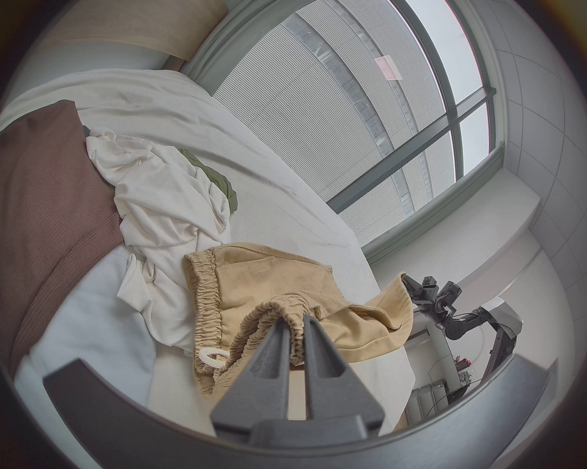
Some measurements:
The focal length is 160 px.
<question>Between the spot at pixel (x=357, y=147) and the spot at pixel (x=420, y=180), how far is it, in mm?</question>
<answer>804 mm</answer>
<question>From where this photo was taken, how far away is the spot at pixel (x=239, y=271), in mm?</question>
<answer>209 mm</answer>
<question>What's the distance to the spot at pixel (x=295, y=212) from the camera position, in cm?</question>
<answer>58.6 cm</answer>
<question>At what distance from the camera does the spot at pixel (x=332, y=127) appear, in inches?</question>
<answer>40.3 in</answer>
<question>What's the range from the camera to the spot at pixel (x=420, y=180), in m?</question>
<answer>1.310 m</answer>
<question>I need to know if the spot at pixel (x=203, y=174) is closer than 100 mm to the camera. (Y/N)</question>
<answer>N</answer>
